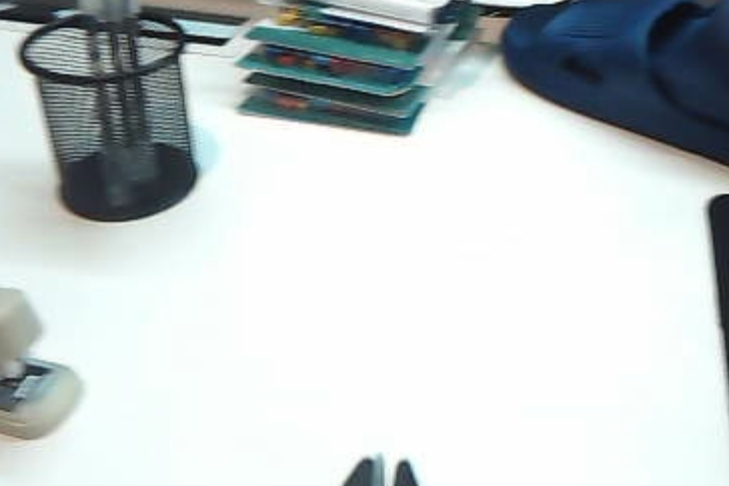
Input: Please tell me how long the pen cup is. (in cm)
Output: Roughly 12 centimetres.
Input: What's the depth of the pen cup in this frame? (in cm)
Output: Roughly 50 centimetres.
